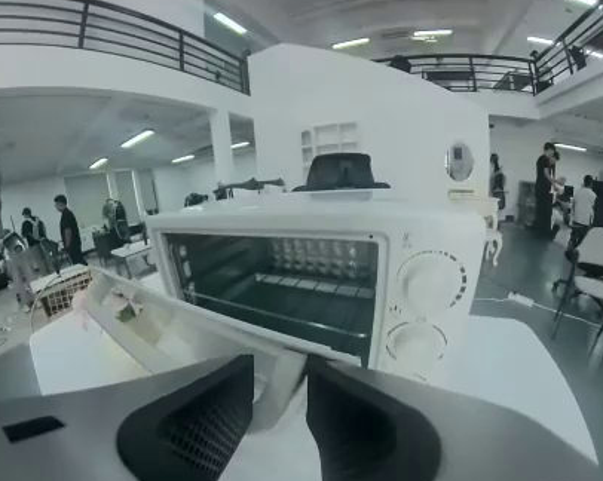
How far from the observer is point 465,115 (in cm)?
273.4

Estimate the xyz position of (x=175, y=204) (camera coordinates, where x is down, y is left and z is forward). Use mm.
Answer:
(-1056, 3516, 5702)

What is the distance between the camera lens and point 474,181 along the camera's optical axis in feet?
9.450

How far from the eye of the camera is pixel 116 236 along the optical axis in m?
3.582

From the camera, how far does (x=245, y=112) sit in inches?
145.06

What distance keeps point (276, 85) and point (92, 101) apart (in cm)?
282.6

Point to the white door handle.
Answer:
(282, 382)

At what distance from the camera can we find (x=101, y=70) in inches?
58.14

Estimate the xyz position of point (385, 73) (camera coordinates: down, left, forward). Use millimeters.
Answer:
(-2529, -1313, 2899)

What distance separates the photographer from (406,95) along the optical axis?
290.7cm

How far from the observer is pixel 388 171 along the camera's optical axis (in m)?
3.259

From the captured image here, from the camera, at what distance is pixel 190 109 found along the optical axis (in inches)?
117.11

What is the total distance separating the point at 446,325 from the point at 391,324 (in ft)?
0.153

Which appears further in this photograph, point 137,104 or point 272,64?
point 272,64

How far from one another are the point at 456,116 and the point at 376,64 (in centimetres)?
142.3

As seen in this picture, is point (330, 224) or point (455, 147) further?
point (455, 147)

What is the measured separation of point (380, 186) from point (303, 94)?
3065mm

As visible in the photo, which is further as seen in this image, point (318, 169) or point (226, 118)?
point (226, 118)
